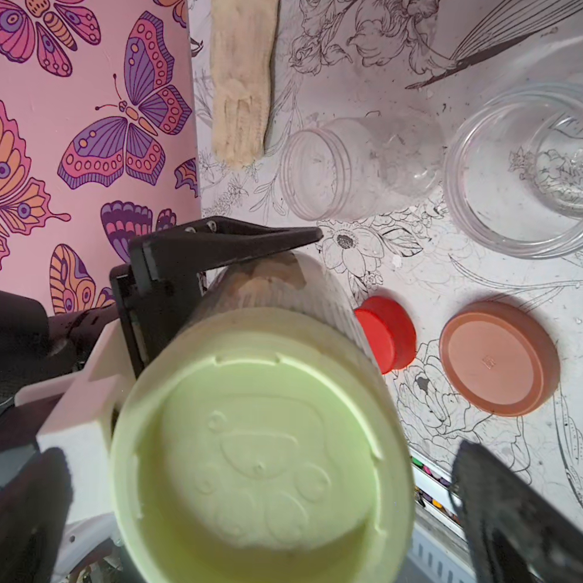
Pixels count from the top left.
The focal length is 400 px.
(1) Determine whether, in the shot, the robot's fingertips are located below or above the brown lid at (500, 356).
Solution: below
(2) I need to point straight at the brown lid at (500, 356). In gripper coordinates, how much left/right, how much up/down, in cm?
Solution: 18.3 cm right, 12.1 cm down
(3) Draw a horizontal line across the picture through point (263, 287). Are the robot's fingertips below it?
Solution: yes
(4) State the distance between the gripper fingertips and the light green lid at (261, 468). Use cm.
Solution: 0.3 cm
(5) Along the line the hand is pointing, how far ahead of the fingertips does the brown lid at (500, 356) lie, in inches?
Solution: 7.0 in
